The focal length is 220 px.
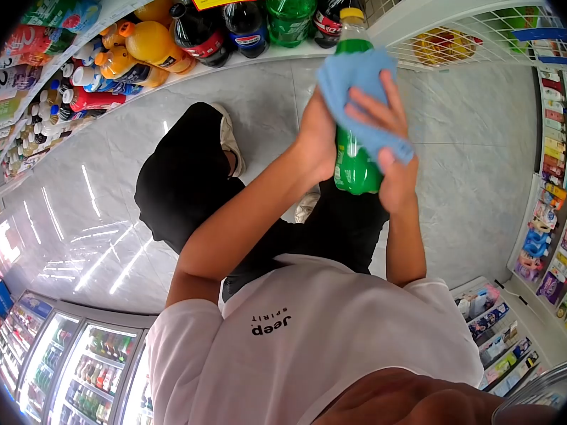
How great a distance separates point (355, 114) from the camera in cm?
18.4

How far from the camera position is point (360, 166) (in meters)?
0.24

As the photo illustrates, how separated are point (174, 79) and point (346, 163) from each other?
0.62m

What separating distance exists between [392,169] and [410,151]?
26mm

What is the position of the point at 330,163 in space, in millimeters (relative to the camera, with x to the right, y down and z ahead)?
(56, -58, 251)

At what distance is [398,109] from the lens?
19.1cm

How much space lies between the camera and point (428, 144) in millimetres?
762

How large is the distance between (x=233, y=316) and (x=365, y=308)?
0.17 m

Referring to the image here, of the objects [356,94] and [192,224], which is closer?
[356,94]

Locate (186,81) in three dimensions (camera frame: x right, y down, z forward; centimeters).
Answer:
(-34.5, -46.0, 60.8)

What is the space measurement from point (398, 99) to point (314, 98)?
93 millimetres

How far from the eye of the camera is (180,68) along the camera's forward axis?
46.5 cm

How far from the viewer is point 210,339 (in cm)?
20.3

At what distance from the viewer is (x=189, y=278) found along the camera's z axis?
0.27m

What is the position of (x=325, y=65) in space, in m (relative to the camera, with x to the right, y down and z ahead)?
(0.040, -0.145, 0.175)

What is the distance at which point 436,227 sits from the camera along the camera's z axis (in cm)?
93.8

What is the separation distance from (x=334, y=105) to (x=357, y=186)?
101mm

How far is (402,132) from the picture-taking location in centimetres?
19.5

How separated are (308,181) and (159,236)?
0.755 ft
